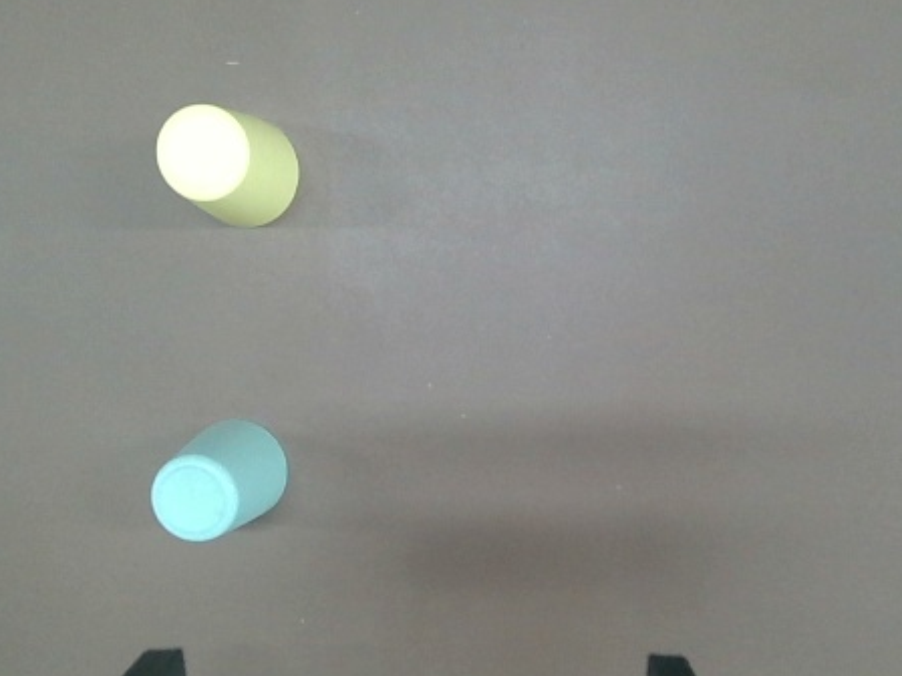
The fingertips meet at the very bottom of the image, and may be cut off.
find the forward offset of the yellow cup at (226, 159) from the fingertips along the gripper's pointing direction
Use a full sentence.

Ignoring sideways offset, the yellow cup at (226, 159) is ahead of the fingertips along the approach axis by 0.319 meters.

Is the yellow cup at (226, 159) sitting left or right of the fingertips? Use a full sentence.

With the gripper as reference, the yellow cup at (226, 159) sits to the left.

